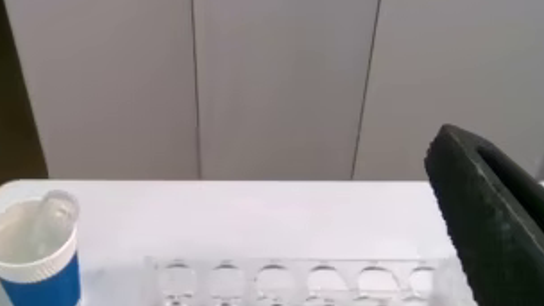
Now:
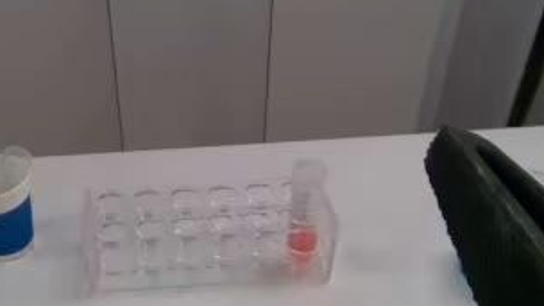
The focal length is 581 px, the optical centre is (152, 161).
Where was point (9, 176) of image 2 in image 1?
[53, 233]
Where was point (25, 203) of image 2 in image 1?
[71, 264]
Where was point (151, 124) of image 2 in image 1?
[230, 111]
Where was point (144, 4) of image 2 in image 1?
out of view
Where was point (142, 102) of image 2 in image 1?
[221, 87]
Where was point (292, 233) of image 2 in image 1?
out of view
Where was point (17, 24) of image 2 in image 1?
out of view
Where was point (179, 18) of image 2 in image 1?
out of view
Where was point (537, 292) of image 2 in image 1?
on the gripper
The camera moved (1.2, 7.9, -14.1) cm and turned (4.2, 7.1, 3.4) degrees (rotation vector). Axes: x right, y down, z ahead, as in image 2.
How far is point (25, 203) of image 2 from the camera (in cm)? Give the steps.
Same point in image 1: (71, 264)
Lens distortion: small
Without the rotation = (71, 264) rotated by (-4.2, -7.1, -3.4) degrees = (2, 319)
Parallax in y = 319 - 203 = 116 px
Pixels from centre = 319 - 161 = 158 px
Depth = (focal length × move down - pixels from centre × move ahead) / parallax = (581 × 7.9 - 158 × (-14.1)) / 116 = (4589.9 - (-2227.8)) / 116 = 6817.7 / 116 = 58.8 cm
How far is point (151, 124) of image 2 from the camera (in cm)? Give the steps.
Same point in image 1: (230, 111)
Lens distortion: small
Without the rotation = (230, 111) rotated by (-4.2, -7.1, -3.4) degrees = (156, 152)
Parallax in y = 152 - 124 = 28 px
Pixels from centre = 152 - 161 = -9 px
Depth = (focal length × move down - pixels from centre × move ahead) / parallax = (581 × 7.9 - (-9) × (-14.1)) / 28 = (4589.9 - 126.9) / 28 = 4463 / 28 = 159.4 cm
